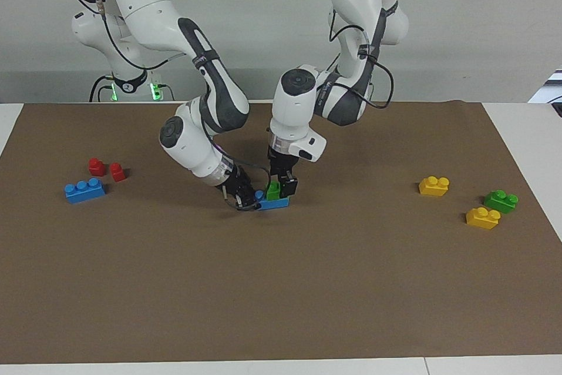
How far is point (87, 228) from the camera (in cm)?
95.8
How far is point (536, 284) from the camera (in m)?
0.896
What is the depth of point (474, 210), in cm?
98.1
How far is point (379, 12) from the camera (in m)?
0.747
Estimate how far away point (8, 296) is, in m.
0.850
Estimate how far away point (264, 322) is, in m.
0.831
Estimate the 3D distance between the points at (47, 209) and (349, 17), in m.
0.907
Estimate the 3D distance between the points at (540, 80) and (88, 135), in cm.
239.9
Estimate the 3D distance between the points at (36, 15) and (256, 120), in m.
1.187
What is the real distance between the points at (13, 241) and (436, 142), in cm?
126.2
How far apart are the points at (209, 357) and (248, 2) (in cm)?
143.3
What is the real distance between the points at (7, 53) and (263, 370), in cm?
185.0
